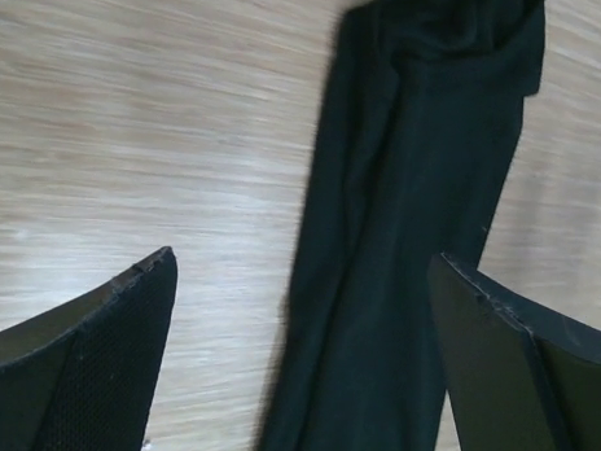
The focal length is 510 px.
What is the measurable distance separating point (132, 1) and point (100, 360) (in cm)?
17.2

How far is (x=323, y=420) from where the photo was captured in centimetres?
31.6

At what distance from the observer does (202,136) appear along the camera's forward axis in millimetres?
243

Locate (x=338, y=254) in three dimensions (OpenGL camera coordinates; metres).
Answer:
(0.022, -0.016, -0.293)

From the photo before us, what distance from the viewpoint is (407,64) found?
273 millimetres

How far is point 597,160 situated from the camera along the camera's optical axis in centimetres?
40.2

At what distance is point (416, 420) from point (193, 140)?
9.76 inches

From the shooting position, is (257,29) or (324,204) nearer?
(257,29)

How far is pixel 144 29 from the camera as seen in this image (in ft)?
0.718

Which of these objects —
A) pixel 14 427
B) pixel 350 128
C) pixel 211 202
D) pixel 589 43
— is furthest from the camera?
pixel 589 43

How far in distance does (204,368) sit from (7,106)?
158mm

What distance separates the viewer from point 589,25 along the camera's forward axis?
359 millimetres

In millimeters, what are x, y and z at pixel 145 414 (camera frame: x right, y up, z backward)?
(-37, -44, -123)

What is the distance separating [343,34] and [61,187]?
15.8 cm

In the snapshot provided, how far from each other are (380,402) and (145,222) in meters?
0.194

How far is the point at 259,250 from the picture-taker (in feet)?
0.900

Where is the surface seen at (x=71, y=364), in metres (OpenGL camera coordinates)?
(-0.037, -0.022, -0.085)

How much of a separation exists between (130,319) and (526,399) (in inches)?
3.11

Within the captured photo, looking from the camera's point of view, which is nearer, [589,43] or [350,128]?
[350,128]

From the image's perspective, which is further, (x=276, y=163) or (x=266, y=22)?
(x=276, y=163)

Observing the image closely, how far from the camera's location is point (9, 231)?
0.706 feet

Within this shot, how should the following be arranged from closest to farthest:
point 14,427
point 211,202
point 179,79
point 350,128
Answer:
point 14,427, point 179,79, point 211,202, point 350,128

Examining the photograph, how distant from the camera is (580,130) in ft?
1.254
